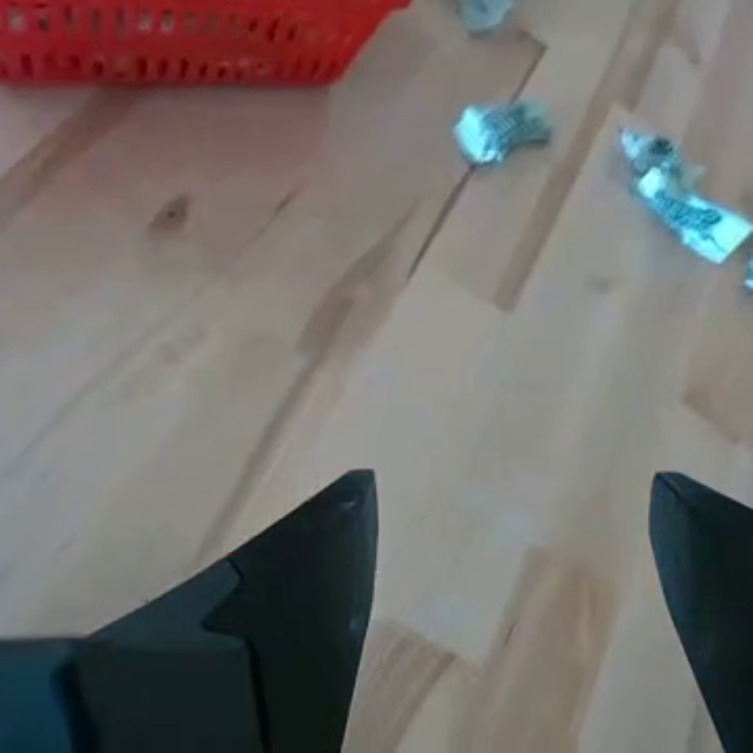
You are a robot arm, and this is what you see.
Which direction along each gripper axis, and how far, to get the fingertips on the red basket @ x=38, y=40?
Left 14.2 centimetres / up 8.5 centimetres / forward 13.8 centimetres
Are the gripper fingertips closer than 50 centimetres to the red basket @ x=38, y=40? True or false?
True
